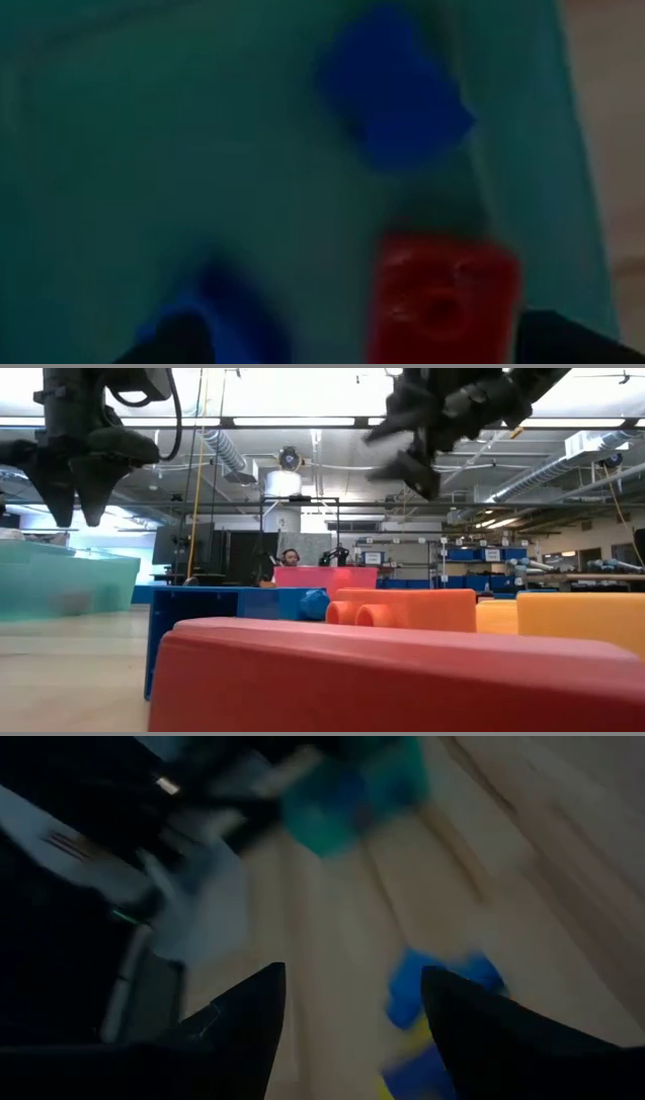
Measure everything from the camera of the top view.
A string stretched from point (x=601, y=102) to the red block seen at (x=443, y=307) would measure 0.07 metres.
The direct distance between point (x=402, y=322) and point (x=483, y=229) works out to 0.04 metres.
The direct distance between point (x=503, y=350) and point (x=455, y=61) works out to 0.07 metres.
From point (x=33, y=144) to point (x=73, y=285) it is 0.04 metres.
